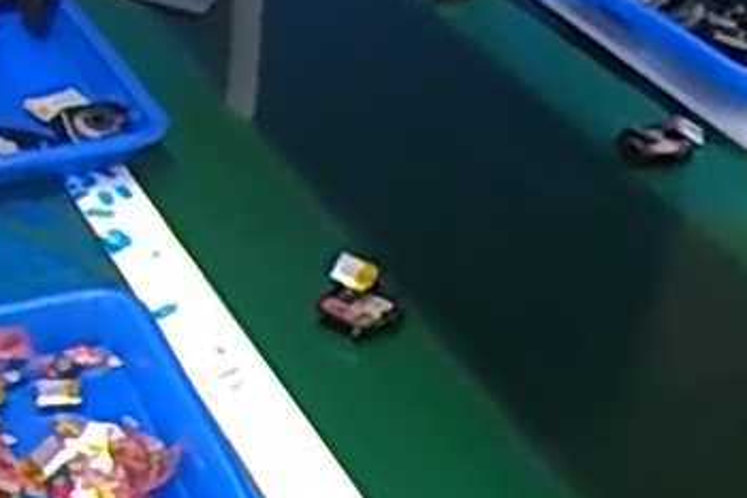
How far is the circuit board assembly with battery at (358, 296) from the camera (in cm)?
81.8
